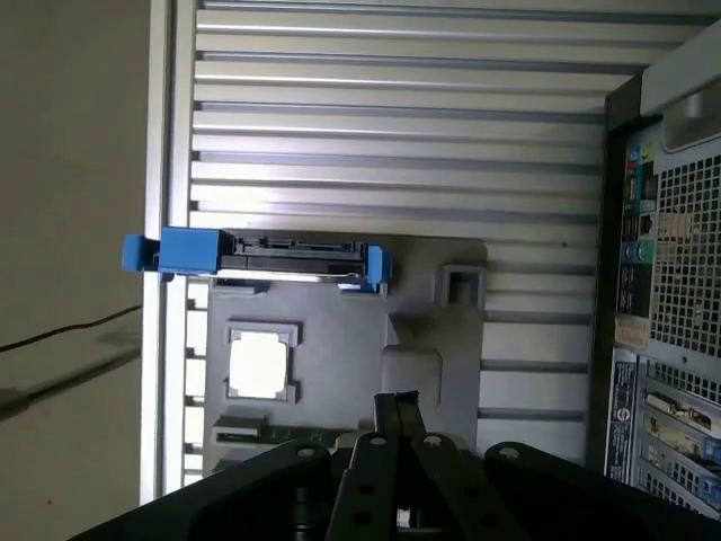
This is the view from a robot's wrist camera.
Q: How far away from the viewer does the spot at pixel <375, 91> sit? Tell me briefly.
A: Around 0.351 meters.
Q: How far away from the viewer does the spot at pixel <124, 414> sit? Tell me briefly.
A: Around 1.166 meters.
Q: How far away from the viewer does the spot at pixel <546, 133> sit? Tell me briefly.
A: Around 0.350 meters.
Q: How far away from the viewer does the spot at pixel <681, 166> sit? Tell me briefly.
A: Around 0.273 meters.
